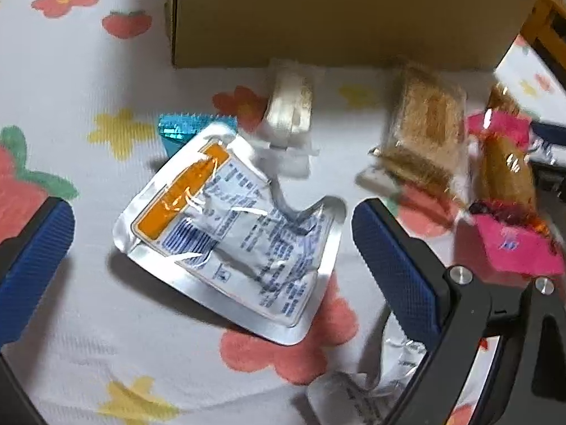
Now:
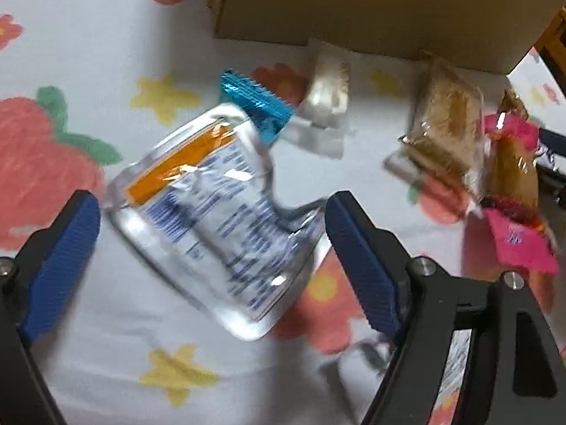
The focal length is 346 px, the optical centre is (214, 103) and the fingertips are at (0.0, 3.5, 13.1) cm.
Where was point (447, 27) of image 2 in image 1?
[418, 29]
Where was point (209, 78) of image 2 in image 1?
[164, 109]
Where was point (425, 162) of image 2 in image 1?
[403, 173]
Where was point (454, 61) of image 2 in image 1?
[431, 63]
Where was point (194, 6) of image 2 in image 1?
[153, 38]
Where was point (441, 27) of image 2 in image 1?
[411, 29]
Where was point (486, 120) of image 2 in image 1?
[470, 121]
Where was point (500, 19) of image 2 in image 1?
[475, 14]
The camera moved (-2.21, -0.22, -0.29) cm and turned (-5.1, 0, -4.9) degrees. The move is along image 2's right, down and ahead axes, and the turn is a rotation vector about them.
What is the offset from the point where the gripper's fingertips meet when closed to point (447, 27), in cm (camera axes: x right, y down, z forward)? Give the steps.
Same point in image 1: (418, 29)
Lens distortion: too large to triangulate
Estimated depth ≈ 20.0 cm
Right of the camera ≈ 16.5 cm
Down from the camera ≈ -5.3 cm
Offset = (right, down, depth) − fingertips = (16.5, -5.3, 20.0) − (0.0, 3.5, 13.1) = (16.5, -8.8, 6.9) cm
Would closing now pinch that exact spot? no
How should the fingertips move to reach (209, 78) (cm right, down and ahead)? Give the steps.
Same point in image 1: (164, 109)
Lens distortion: small
With the camera's turn undone = (164, 109) rotated by (5.1, 0, 4.9) degrees = (165, 74)
Shift in x = 165 − 209 = -44 px
Pixels from centre = 165 − 214 = -49 px
Depth = (focal length × move right − pixels from centre × move ahead) / shift = (346 × (-2.21) − (-49) × (-0.29)) / (-44) = (-764.66 − 14.21) / (-44) = -778.87 / (-44) = 17.7 cm
Right of the camera = (x − centre x) × depth / focal length = (209 − 214) × 17.7 / 346 = -0.3 cm
Down from the camera = (y − centre y) × depth / focal length = (78 − 103) × 17.7 / 346 = -1.3 cm
Offset = (right, down, depth) − fingertips = (-0.3, -1.3, 17.7) − (0.0, 3.5, 13.1) = (-0.3, -4.8, 4.6) cm
Would closing now pinch that exact spot? no
